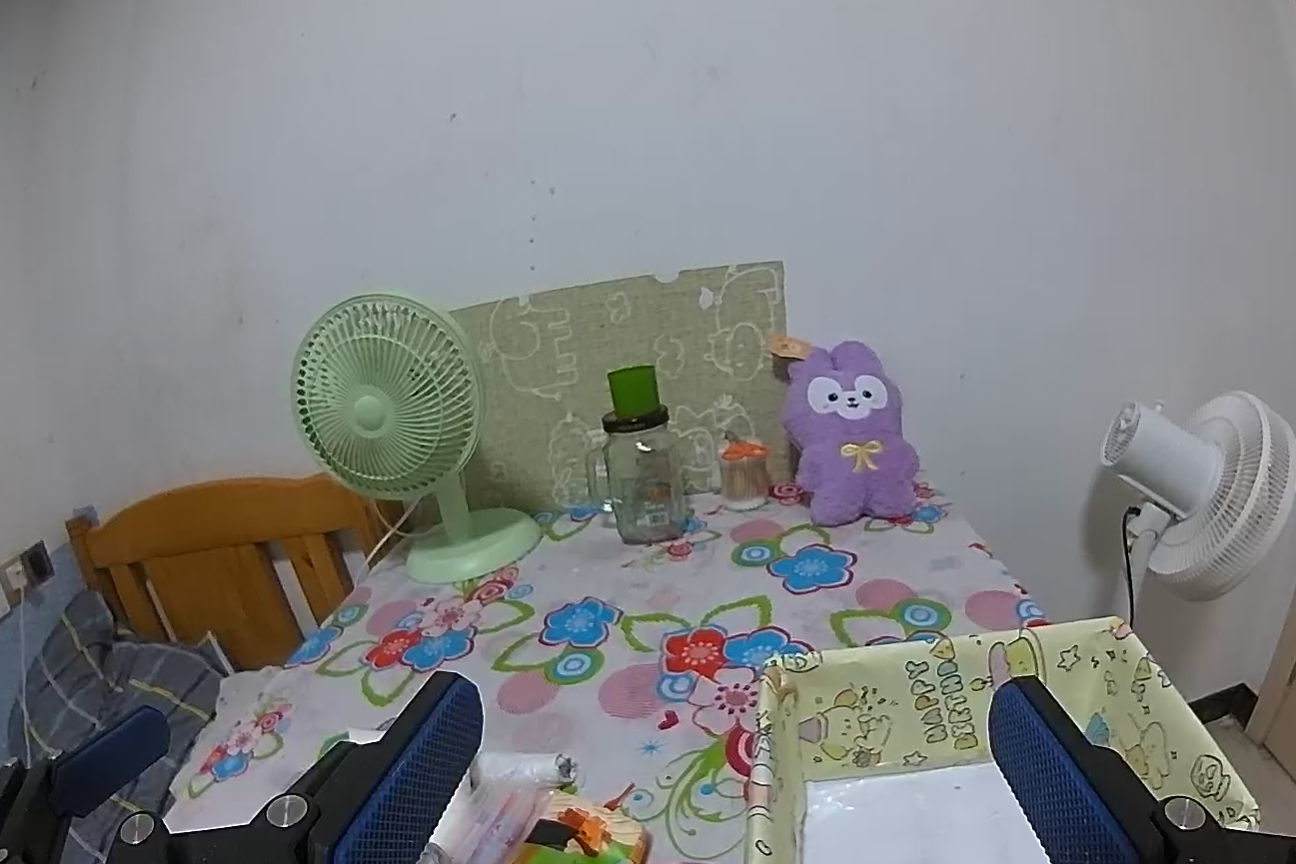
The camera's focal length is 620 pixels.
Explaining to a person looking back at the camera: is the white fan at pixel (1219,475) on their left or right relative to the purple plush at pixel (841,404)? Format: JSON
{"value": "left"}
Of the white fan at pixel (1219,475) or the purple plush at pixel (841,404), which would a right-moving sweep hit last? Format: JSON
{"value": "the white fan"}
